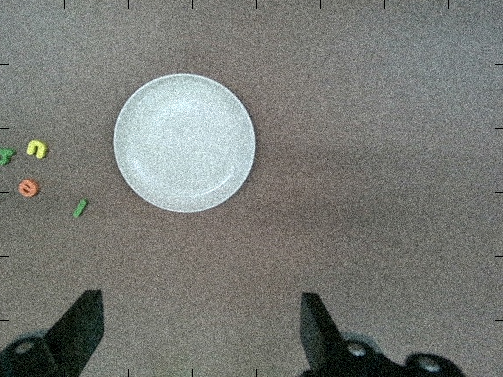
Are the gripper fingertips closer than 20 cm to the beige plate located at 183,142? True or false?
false
